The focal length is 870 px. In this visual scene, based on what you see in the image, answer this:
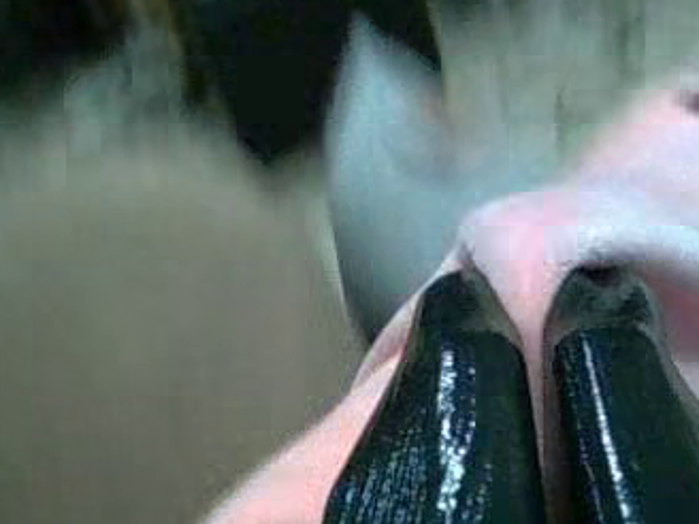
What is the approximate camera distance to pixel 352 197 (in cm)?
54.5

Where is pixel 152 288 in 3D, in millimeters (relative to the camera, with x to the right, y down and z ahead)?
(-99, 13, 456)

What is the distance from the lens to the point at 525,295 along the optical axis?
0.087 meters

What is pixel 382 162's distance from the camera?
20.86 inches

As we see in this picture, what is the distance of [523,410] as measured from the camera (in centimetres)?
7.0

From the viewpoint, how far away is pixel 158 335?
0.419 m

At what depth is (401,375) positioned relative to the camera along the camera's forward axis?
76 mm

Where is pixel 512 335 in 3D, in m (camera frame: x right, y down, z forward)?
(0.015, 0.007, 0.077)

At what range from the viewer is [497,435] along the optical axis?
6.6 centimetres

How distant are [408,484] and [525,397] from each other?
1.4 centimetres

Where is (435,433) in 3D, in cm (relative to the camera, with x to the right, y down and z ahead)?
(0.7, 1.3, 6.6)

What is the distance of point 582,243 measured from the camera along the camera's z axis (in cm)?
9.6

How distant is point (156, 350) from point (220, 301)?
48 mm

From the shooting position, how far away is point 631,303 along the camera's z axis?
0.083 m
